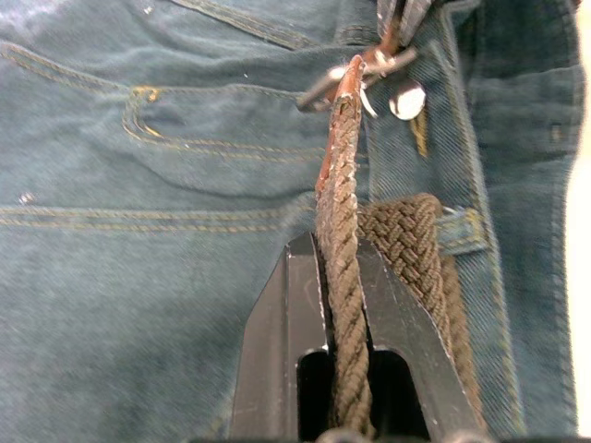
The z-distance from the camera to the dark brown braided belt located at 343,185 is 74 mm.
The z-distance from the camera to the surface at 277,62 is 204 mm.
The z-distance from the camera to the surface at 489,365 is 107 mm.
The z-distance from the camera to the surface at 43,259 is 161 mm.
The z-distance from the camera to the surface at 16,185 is 181 mm.
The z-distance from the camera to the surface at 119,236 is 162 mm.
